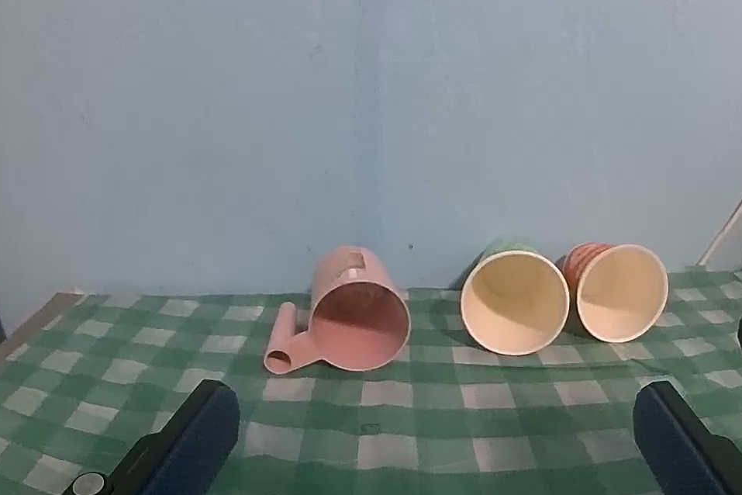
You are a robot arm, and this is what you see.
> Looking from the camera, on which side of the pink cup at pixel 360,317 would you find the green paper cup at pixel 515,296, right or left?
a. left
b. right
b
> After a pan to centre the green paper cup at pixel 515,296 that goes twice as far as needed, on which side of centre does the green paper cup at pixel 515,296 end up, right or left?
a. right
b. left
b
